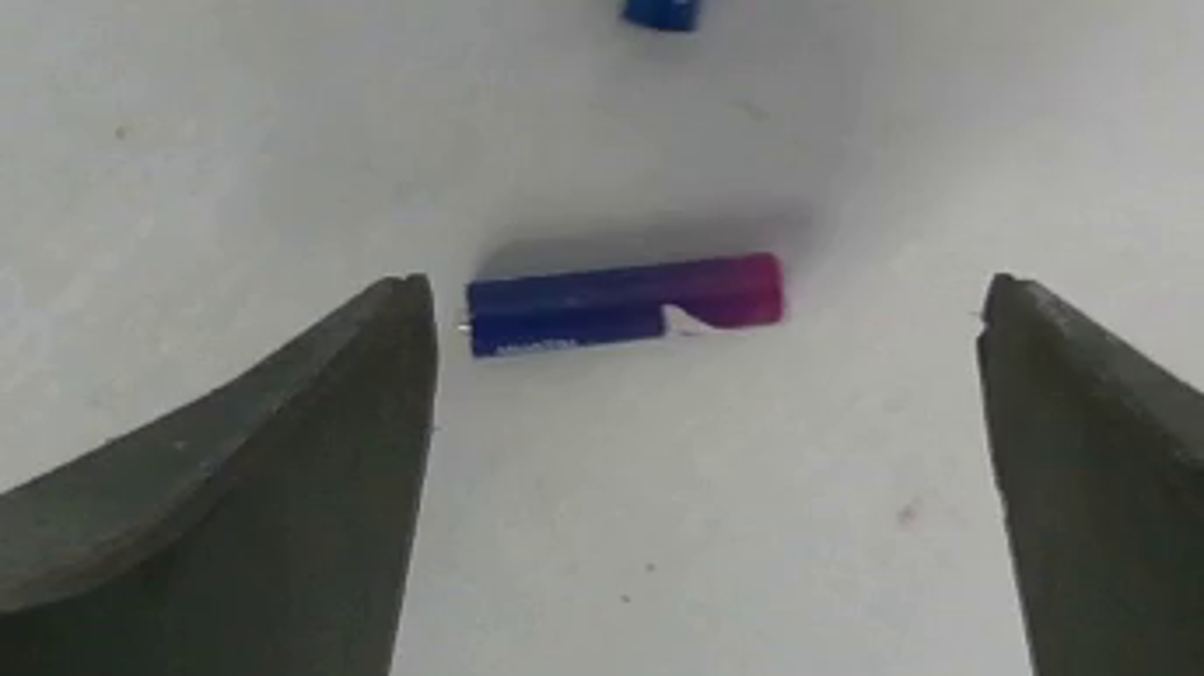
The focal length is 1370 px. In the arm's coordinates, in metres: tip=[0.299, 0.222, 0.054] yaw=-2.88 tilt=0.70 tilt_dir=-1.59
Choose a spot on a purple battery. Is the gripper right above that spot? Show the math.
Purple battery: at (666, 299)
Going straight down, the gripper lands at: (640, 205)
Gap right in the picture ≈ 0.002 m
Gap up in the picture ≈ -0.012 m
Picture right, in the arm's axes = (cos(yaw), sin(yaw)) = (cos(-2.88), sin(-2.88)) = (-0.966, -0.259)
Picture up, in the arm's axes = (-sin(yaw), cos(yaw)) = (0.259, -0.966)
Move = gap right · picture right + gap up · picture up = 0.002 · (-0.966, -0.259) + (-0.012) · (0.259, -0.966) = (-0.005, 0.011) m
New position = tip + move = (0.299, 0.222) + (-0.005, 0.011) = (0.294, 0.233) m
Distance to move = √((-0.005)² + 0.011²) = 0.012 m
Lined up (within 0.02 m)? 0.012 < 0.02, so yes
